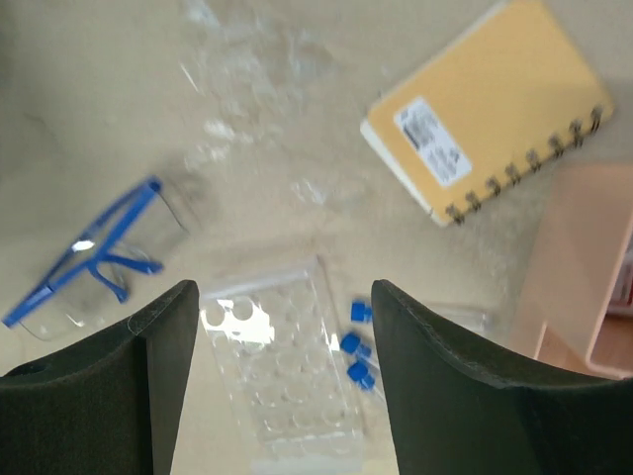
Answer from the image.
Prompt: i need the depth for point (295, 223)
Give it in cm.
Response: 27.9cm.

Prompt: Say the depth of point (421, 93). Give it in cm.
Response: 24.6cm.

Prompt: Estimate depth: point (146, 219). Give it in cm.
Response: 29.5cm.

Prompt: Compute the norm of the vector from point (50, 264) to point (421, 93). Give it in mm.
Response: 289mm.

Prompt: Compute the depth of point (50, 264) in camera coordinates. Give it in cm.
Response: 31.4cm.

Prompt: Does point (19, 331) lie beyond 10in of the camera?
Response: Yes.

